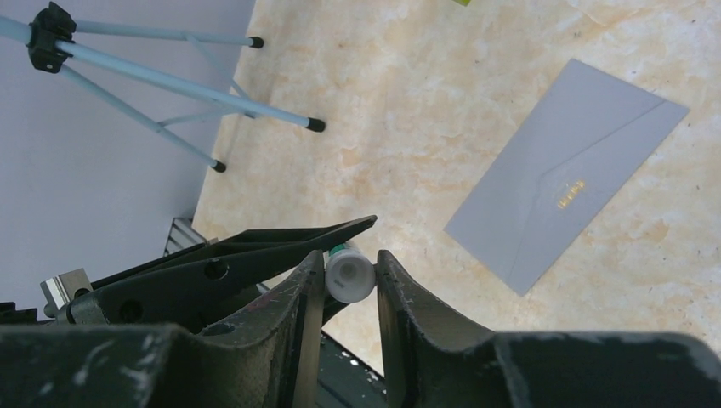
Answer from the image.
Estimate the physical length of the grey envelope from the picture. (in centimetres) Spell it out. twenty-two centimetres
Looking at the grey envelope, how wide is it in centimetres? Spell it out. eleven centimetres
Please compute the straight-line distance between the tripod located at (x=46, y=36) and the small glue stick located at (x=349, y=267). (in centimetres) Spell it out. forty-three centimetres
